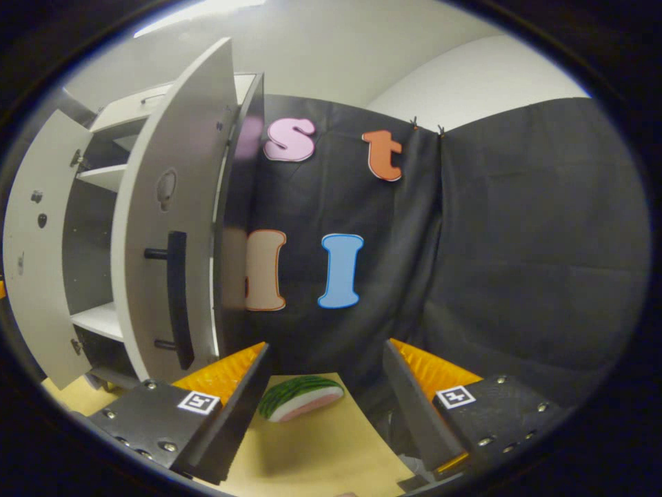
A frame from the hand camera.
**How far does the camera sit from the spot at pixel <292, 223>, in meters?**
It's 0.778 meters away.

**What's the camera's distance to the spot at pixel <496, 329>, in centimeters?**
About 58.1 centimeters from the camera.

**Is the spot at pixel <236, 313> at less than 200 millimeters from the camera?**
No.

